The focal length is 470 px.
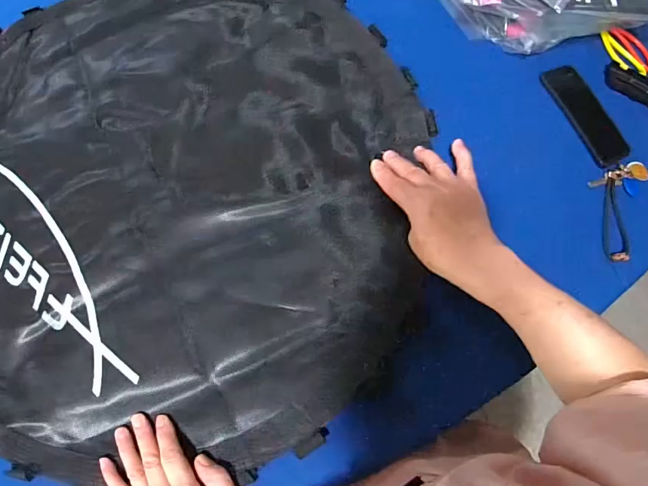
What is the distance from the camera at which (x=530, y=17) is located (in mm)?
553

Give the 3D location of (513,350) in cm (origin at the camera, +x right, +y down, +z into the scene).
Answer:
(21.9, 12.5, 49.4)

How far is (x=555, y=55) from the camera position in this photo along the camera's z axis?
2.047 ft

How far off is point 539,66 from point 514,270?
14.88 inches

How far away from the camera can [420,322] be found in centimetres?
47.5

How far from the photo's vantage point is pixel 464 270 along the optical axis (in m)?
0.431

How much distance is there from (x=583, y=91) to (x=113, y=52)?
2.299ft

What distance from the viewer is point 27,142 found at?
1.686ft

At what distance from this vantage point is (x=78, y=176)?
506 millimetres

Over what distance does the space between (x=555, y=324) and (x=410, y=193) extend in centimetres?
19.6

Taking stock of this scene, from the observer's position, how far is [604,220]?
53.3cm

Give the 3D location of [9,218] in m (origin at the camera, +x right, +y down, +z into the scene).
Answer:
(-0.382, -0.023, 0.473)

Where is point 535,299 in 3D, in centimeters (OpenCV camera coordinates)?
(19.7, 5.5, 40.1)

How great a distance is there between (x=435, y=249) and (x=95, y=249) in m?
0.363

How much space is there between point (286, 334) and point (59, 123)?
0.403 metres

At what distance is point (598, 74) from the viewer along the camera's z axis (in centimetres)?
61.7

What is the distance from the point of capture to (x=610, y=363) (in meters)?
0.360
